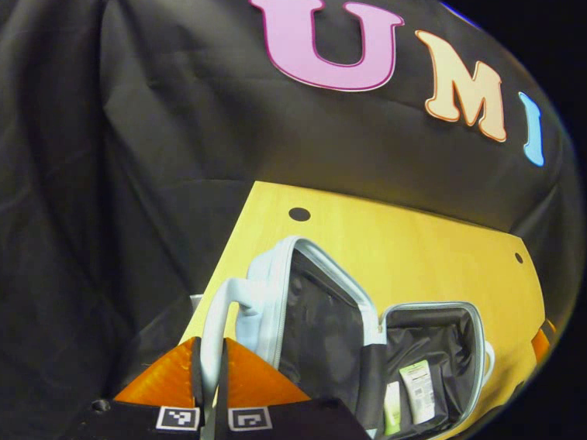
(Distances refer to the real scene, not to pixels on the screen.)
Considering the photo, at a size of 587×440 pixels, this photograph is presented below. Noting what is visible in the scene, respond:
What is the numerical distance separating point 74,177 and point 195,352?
21.58 inches

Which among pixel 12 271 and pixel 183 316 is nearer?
pixel 12 271

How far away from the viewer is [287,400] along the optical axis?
7.1cm

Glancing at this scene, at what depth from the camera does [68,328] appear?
0.344 m

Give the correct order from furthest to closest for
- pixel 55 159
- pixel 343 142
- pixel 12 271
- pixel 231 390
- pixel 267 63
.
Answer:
1. pixel 343 142
2. pixel 267 63
3. pixel 55 159
4. pixel 12 271
5. pixel 231 390

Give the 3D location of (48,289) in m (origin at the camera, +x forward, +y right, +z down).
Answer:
(0.298, -0.484, 0.159)

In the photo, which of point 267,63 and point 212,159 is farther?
point 212,159

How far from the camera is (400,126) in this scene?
21.58 inches

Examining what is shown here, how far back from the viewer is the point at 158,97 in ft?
1.646

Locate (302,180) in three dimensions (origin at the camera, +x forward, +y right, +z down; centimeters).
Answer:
(70.1, 2.8, -12.7)

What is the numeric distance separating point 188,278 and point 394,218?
0.835 metres

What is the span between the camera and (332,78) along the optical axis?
47.6 centimetres

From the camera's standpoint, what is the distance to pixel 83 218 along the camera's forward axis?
429mm

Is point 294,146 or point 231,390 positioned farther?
point 294,146

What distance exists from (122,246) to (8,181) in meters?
0.464

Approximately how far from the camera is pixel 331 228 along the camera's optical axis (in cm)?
61.0

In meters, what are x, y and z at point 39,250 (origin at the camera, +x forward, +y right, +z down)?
(0.283, -0.473, 0.059)

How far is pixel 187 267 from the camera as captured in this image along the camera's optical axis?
3.005 ft

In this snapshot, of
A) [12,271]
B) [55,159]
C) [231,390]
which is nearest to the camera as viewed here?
[231,390]

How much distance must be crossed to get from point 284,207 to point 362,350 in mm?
440

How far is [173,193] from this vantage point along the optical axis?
0.702 meters

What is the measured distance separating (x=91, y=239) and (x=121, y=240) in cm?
15.2

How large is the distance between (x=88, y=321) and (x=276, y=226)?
57.7cm
